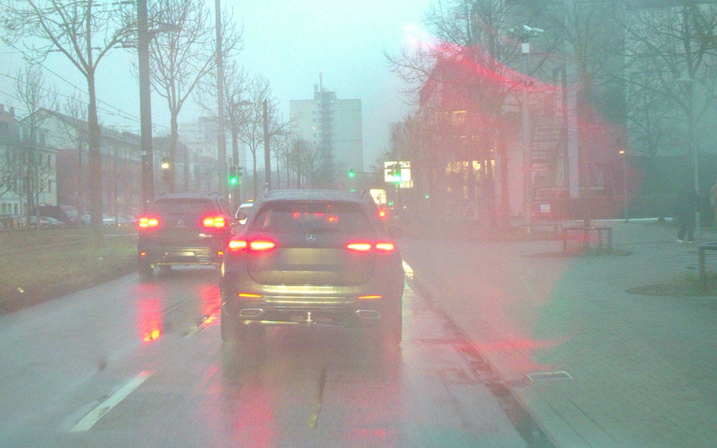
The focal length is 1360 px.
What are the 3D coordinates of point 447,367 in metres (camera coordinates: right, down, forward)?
(0.85, 1.35, 12.85)

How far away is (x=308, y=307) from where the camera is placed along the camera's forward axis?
42.3ft

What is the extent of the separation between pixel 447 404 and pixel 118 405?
384cm

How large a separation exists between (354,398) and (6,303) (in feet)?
22.8

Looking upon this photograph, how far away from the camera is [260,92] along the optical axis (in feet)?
42.1

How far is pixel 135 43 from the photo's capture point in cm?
3384

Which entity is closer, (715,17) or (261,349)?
(261,349)

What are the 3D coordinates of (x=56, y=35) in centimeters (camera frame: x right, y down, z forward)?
(-723, -447, 3243)

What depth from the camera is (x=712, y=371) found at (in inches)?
434

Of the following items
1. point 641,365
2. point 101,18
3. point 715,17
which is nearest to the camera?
point 641,365

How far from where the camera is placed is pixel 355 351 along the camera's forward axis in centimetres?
1284

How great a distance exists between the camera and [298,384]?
1282 centimetres

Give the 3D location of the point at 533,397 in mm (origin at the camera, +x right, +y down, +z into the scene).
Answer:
(1327, 1303, 10269)

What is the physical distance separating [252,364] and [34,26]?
2076 centimetres

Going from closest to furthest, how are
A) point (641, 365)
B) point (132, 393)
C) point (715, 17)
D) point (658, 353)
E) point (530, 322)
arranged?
point (132, 393) < point (641, 365) < point (658, 353) < point (530, 322) < point (715, 17)

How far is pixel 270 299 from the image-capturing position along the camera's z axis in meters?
12.9

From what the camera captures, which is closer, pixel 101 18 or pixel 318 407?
pixel 318 407

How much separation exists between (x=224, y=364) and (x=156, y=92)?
2611 cm

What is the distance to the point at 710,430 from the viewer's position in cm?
851

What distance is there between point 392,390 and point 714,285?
8.15 metres

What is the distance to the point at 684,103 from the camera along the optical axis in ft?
162

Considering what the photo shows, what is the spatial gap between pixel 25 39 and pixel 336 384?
70.4 feet
